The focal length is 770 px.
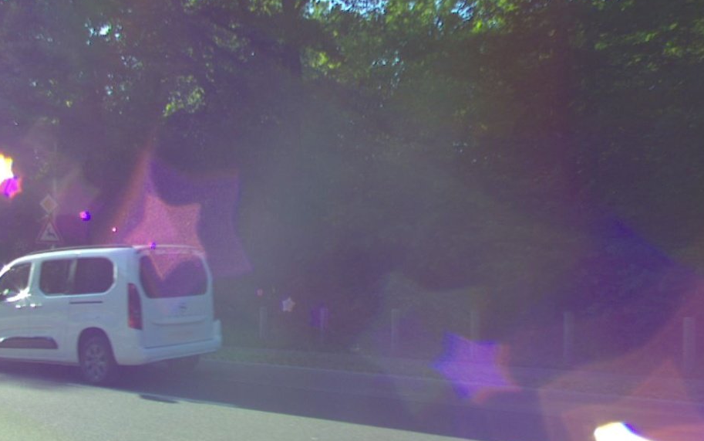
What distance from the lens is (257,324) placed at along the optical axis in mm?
9297

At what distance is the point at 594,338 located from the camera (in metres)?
15.5

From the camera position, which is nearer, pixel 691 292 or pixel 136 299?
pixel 136 299

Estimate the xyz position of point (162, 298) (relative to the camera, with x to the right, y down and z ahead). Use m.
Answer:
(-2.28, 0.91, 9.01)

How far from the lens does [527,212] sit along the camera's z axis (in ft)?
53.6

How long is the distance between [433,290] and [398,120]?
88.9ft

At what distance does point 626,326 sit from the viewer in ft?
49.0

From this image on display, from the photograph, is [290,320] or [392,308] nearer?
[290,320]

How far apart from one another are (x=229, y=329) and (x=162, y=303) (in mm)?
870

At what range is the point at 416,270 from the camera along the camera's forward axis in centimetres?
1717

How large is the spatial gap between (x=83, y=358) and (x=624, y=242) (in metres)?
10.4

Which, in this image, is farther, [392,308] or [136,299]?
[392,308]

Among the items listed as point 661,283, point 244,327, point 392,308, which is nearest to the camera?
point 244,327

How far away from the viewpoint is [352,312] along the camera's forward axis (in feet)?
55.2

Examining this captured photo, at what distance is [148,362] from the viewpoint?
29.8ft

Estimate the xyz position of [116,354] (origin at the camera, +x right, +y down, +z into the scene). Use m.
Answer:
(-3.00, 1.67, 9.43)

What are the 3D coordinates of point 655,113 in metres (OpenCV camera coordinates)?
(6.21, -2.11, 17.59)

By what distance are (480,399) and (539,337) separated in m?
7.65

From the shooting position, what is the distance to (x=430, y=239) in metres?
17.9

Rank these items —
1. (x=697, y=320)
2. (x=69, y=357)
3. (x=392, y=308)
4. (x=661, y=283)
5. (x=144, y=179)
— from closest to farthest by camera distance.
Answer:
(x=69, y=357) → (x=697, y=320) → (x=661, y=283) → (x=392, y=308) → (x=144, y=179)

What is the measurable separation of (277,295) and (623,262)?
32.2 feet

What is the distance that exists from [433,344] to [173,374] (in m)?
8.55

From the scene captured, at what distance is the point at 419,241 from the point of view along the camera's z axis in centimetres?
1689
